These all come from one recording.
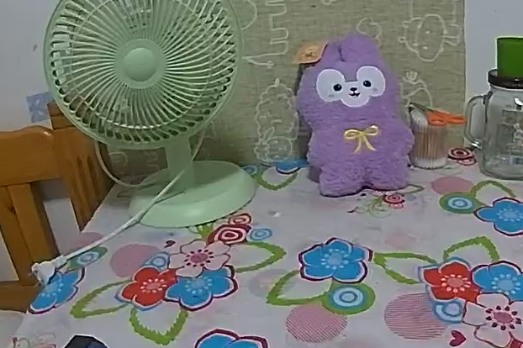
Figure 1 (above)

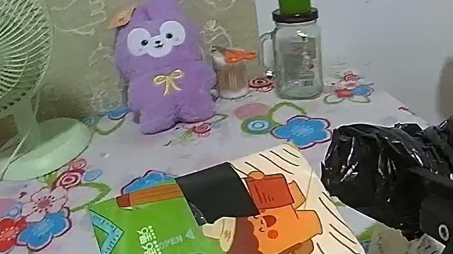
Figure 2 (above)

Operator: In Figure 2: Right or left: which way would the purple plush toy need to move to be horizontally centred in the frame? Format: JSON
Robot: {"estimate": "right"}
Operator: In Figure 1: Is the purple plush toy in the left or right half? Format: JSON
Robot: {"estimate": "right"}
